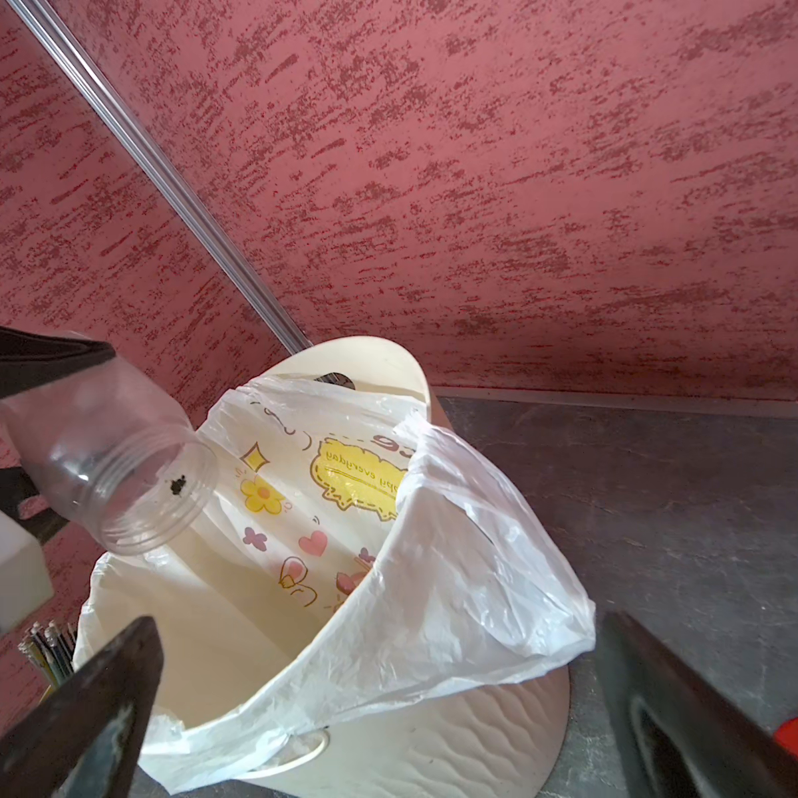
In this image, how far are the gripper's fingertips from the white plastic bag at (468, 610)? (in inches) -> 4.4
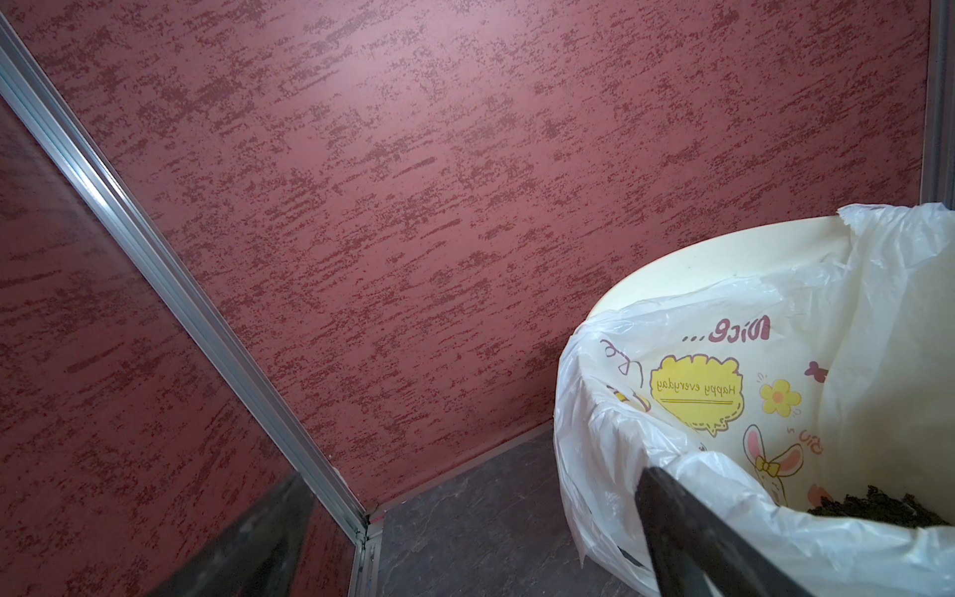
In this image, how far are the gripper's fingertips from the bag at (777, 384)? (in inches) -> 14.4
